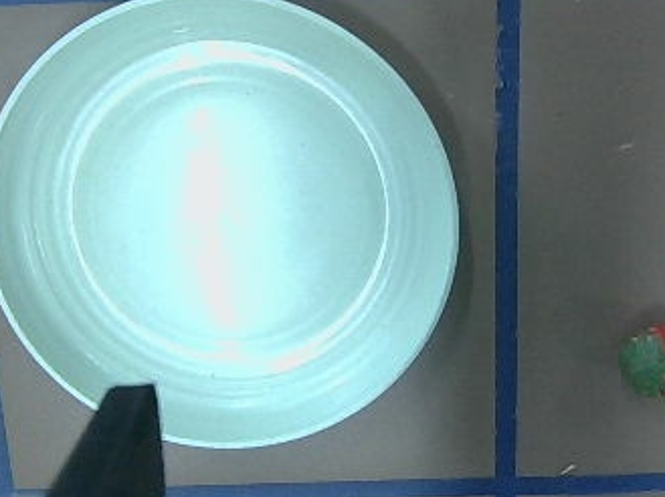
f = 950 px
Q1. teleop check: sideways distance from claw to the plate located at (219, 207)? I need it in millimetres.
A1. Best guess: 85 millimetres to the left.

Q2. How far to go forward till I'm level with the plate? I need it in millimetres.
A2. 248 millimetres more.

